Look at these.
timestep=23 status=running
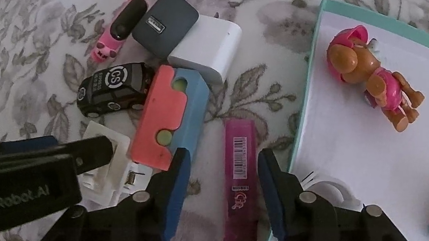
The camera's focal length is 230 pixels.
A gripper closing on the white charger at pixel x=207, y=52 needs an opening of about 3.7 centimeters.
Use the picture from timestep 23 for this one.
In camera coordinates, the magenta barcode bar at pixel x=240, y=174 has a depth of 13.1 centimeters.
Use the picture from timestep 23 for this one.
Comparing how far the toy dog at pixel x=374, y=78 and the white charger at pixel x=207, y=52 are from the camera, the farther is the white charger.
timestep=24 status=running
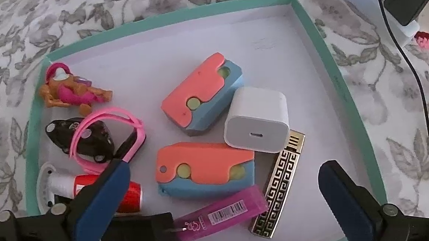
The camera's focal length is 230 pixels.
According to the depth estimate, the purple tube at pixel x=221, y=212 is 13.3 centimeters from the camera.
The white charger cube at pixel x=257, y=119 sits 14.0 centimeters from the camera.
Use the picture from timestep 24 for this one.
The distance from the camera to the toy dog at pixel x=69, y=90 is 16.9 centimeters.
